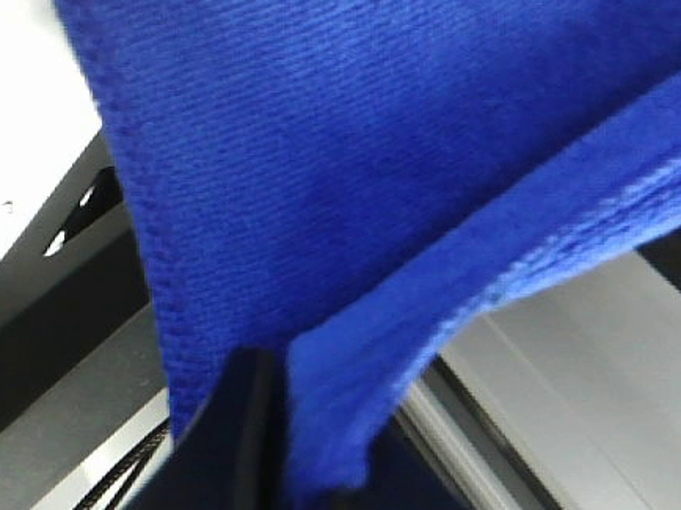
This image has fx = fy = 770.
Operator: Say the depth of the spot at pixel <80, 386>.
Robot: 9.4in
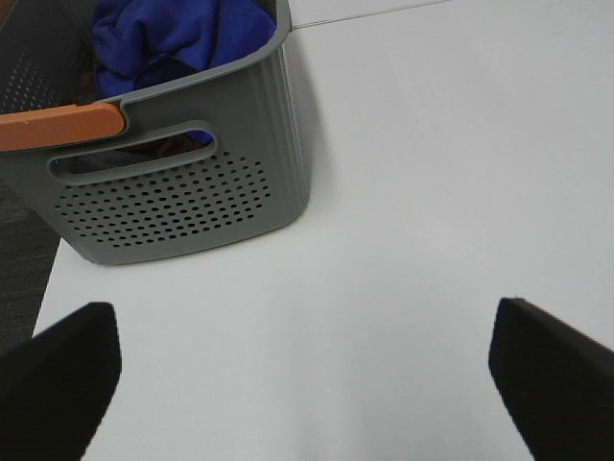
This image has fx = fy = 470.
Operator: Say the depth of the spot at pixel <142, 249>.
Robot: 16.8in
